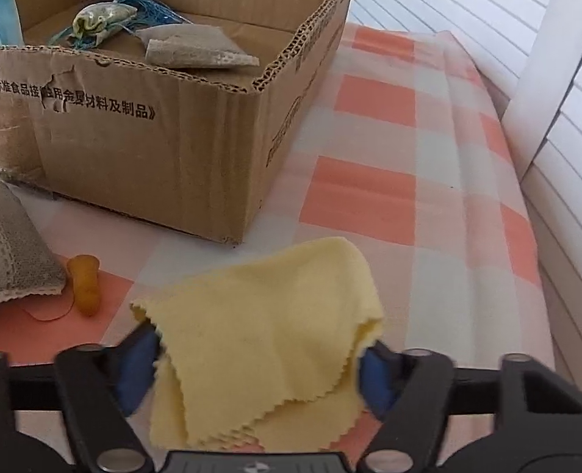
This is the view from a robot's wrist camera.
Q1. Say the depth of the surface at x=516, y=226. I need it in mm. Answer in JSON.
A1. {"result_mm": 232}

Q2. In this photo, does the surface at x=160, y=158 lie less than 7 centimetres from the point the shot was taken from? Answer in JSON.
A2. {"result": false}

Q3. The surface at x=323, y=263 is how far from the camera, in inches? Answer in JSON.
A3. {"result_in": 5.9}

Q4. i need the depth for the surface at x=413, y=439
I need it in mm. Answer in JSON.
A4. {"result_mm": 64}

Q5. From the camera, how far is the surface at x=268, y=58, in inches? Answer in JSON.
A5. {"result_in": 12.0}

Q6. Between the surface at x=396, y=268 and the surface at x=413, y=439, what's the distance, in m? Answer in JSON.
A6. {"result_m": 0.138}

